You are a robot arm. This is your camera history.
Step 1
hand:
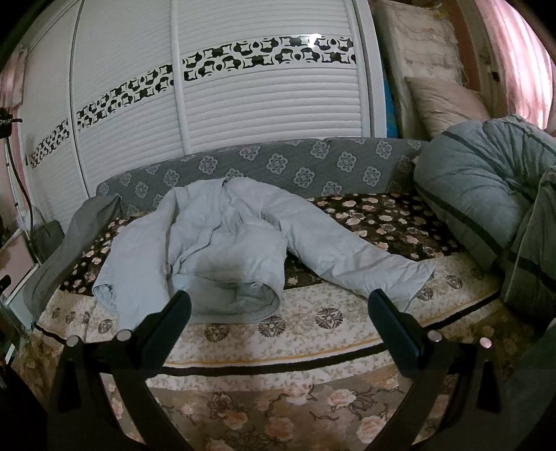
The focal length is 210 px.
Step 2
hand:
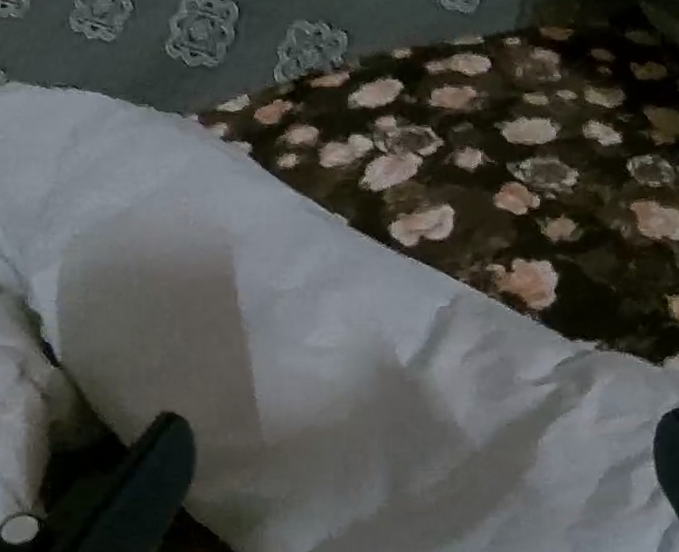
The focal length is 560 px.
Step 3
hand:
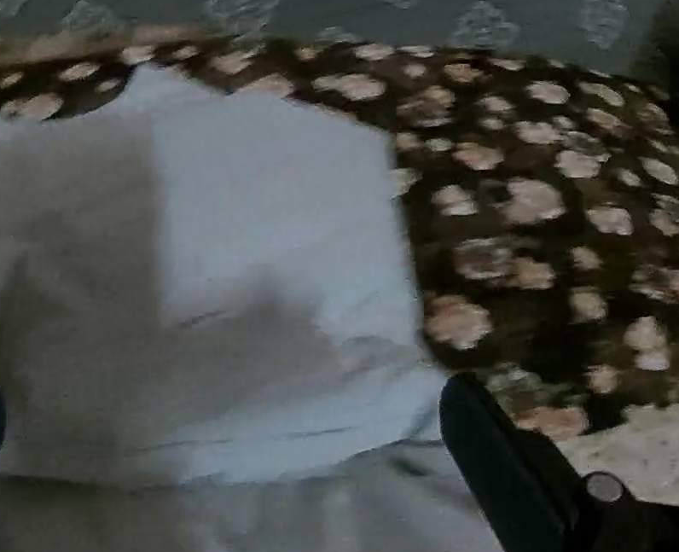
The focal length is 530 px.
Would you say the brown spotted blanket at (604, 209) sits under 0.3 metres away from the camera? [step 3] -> no
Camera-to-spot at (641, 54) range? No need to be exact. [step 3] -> Approximately 0.59 metres.
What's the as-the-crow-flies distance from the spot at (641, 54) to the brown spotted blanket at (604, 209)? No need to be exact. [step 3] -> Roughly 0.36 metres in a straight line.
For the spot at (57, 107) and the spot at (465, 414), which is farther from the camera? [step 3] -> The spot at (57, 107) is the farther one.
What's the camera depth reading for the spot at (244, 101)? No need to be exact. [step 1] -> I'd estimate 0.92 metres.
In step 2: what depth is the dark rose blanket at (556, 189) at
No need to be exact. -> The depth is 0.36 metres.
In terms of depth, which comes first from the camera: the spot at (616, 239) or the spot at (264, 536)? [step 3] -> It looks like the spot at (264, 536) is nearer.
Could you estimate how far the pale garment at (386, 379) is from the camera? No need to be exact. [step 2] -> That's 0.24 metres.
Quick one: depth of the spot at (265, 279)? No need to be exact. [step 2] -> That's 0.28 metres.
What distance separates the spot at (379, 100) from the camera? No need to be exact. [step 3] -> That's 0.46 metres.
